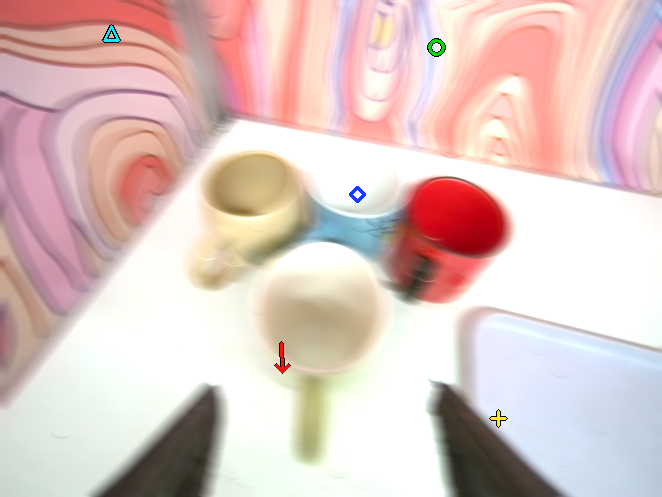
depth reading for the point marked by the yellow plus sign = 22.8 centimetres
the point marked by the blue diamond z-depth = 27.2 centimetres
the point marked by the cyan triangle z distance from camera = 30.3 centimetres
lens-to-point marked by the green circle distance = 36.5 centimetres
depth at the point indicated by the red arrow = 15.9 centimetres
